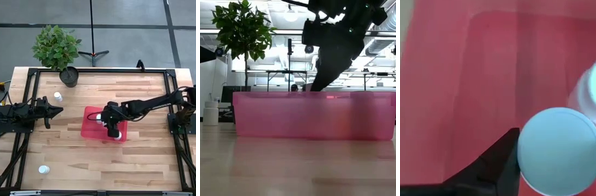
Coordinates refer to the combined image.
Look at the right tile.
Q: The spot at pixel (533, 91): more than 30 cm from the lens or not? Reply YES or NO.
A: NO
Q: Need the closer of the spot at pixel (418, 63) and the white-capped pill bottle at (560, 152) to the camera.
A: the white-capped pill bottle at (560, 152)
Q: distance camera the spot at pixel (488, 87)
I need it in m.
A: 0.198 m
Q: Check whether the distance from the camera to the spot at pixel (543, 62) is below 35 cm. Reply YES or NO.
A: YES
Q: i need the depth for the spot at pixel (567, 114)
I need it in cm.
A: 8.7 cm
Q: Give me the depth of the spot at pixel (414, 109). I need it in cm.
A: 20.5 cm
